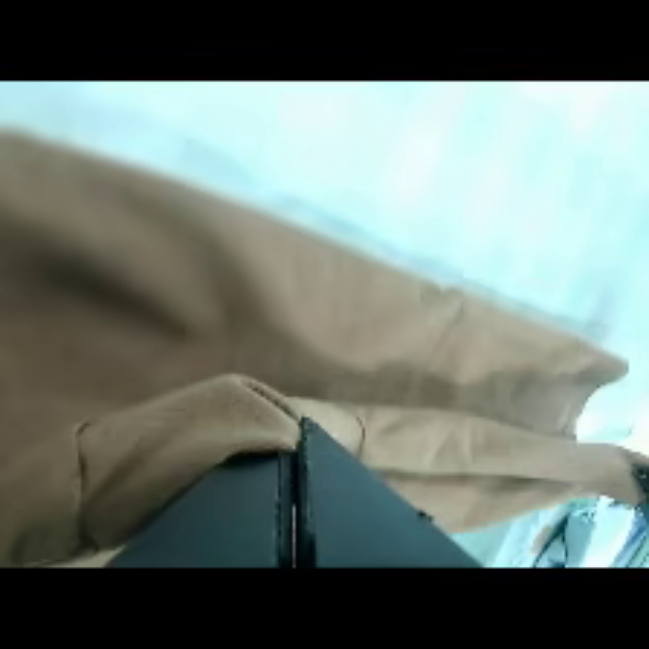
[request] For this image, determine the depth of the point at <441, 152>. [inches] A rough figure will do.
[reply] 14 inches
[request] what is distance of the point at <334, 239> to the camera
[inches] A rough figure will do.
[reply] 13 inches
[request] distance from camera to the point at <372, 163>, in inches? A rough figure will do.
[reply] 13 inches
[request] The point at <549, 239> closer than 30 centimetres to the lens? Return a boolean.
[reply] False
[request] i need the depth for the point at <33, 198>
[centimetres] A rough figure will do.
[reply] 21 centimetres
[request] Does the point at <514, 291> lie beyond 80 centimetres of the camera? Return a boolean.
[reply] False
